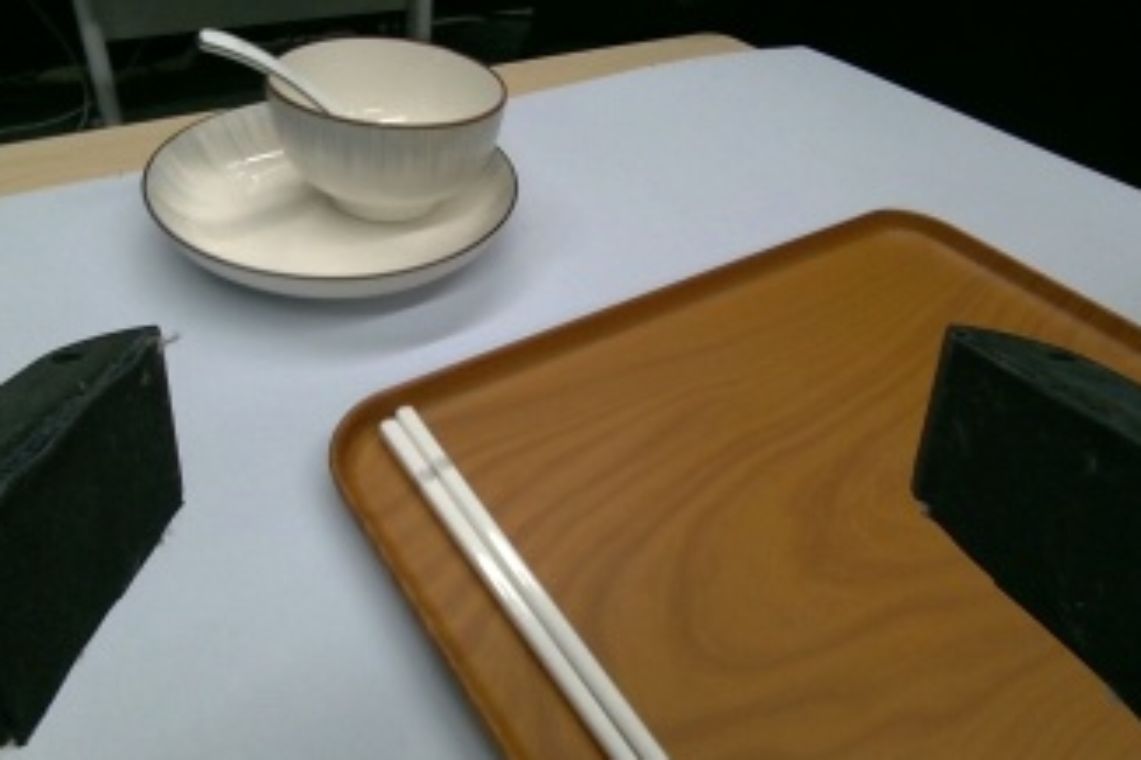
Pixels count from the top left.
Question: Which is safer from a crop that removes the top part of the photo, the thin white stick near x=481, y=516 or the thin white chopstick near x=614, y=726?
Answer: the thin white chopstick

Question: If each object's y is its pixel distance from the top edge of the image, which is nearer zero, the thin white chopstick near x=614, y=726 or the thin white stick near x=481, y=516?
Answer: the thin white stick

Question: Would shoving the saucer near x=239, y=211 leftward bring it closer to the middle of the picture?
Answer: no

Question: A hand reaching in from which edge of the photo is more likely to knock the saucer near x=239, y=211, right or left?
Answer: left

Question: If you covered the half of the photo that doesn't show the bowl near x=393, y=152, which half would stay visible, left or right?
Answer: left

